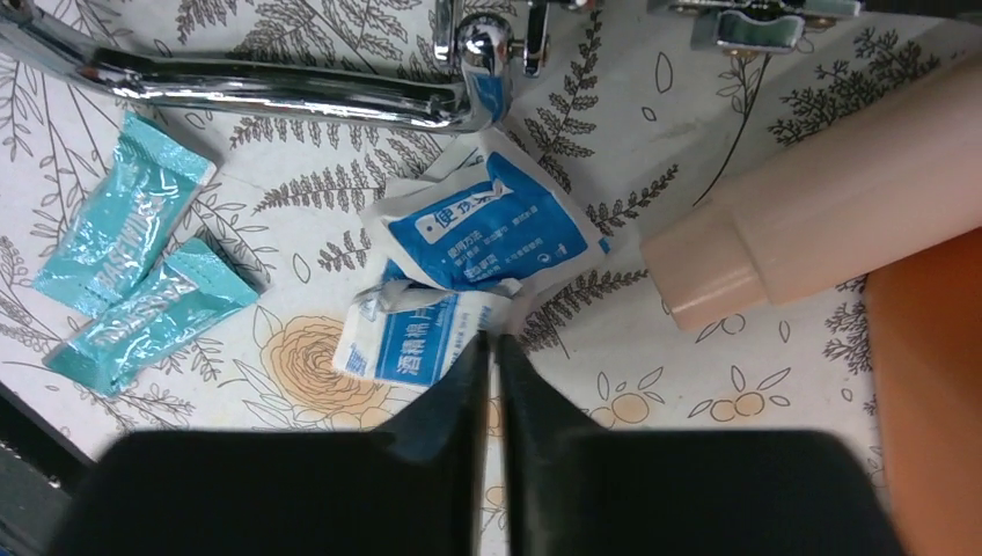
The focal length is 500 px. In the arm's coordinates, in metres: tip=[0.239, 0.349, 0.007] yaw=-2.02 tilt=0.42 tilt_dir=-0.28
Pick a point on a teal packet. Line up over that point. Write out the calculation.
Teal packet: pixel (107, 251)
Where the gripper would land: (493, 339)
Error right in the image ≈ -0.111 m
Error up in the image ≈ 0.028 m
Image right, in the arm's axes = (cos(yaw), sin(yaw)) = (cos(-2.02), sin(-2.02)) = (-0.434, -0.901)
Image up, in the arm's axes = (-sin(yaw), cos(yaw)) = (0.901, -0.434)
Move = error right × image right + error up × image up = -0.111 × (-0.434, -0.901) + 0.028 × (0.901, -0.434) = (0.073, 0.088) m
New position = tip + move = (0.239, 0.349) + (0.073, 0.088) = (0.312, 0.437) m
Length of the move = √(0.073² + 0.088²) = 0.114 m
Lined up before moving (within 0.02 m)? 0.114 ≥ 0.02, so no
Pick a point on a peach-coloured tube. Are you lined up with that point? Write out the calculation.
Peach-coloured tube: pixel (867, 194)
Where the gripper would land: (493, 339)
Error right in the image ≈ 0.077 m
Error up in the image ≈ 0.054 m
Image right, in the arm's axes = (cos(yaw), sin(yaw)) = (cos(-2.02), sin(-2.02)) = (-0.434, -0.901)
Image up, in the arm's axes = (-sin(yaw), cos(yaw)) = (0.901, -0.434)
Move = error right × image right + error up × image up = 0.077 × (-0.434, -0.901) + 0.054 × (0.901, -0.434) = (0.015, -0.093) m
New position = tip + move = (0.239, 0.349) + (0.015, -0.093) = (0.254, 0.256) m
Length of the move = √(0.015² + (-0.093)²) = 0.094 m
Lined up (within 0.02 m)? 0.094 ≥ 0.02, so no
